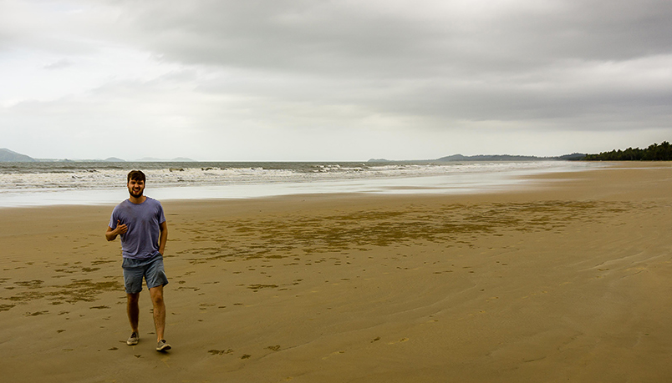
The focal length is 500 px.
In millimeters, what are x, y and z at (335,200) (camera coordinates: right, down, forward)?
(-68, 421, 22075)

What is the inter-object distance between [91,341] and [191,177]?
41.0 meters

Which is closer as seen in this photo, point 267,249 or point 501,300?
point 501,300

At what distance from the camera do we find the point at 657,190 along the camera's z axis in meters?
25.8

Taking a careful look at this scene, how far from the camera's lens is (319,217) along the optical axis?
16.1m

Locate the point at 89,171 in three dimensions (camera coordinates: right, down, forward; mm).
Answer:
(-27317, -2190, 53262)

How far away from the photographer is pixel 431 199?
22.4 metres

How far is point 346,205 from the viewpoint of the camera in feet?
65.1

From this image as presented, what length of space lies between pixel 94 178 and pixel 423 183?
27658 mm

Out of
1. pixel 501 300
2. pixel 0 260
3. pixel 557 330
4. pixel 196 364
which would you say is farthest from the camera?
pixel 0 260

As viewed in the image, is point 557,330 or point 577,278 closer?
point 557,330

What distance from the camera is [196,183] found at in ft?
119

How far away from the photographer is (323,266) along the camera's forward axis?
28.7 ft

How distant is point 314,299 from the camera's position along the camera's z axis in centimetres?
671

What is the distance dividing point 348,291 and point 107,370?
139 inches

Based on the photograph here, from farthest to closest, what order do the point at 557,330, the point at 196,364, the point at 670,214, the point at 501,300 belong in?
1. the point at 670,214
2. the point at 501,300
3. the point at 557,330
4. the point at 196,364

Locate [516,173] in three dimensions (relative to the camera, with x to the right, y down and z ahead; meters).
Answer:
(22.06, -2.21, 62.94)

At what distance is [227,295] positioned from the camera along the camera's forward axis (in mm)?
6922

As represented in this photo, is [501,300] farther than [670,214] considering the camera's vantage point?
No

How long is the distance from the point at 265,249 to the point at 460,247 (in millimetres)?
4059

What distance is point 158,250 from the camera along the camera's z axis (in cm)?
509

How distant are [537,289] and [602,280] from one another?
1.16 m

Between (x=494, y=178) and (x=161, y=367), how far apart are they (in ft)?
145
